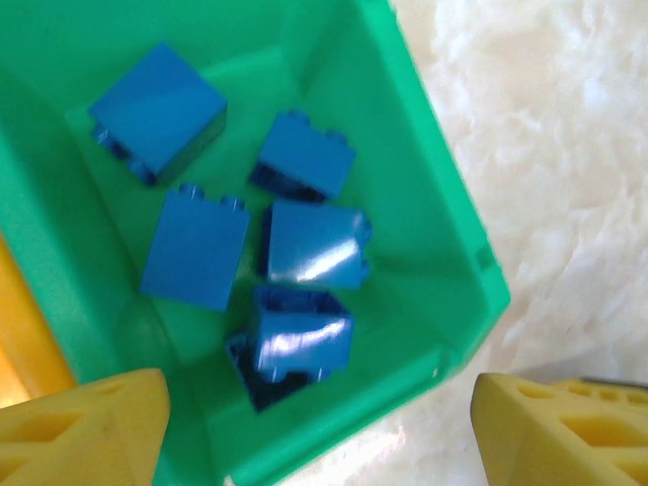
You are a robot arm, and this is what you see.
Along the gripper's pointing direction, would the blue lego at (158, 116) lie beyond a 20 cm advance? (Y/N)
N
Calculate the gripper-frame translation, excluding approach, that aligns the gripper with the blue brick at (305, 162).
0.6 cm to the left; 3.7 cm up
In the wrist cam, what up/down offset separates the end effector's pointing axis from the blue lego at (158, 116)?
5.1 cm up
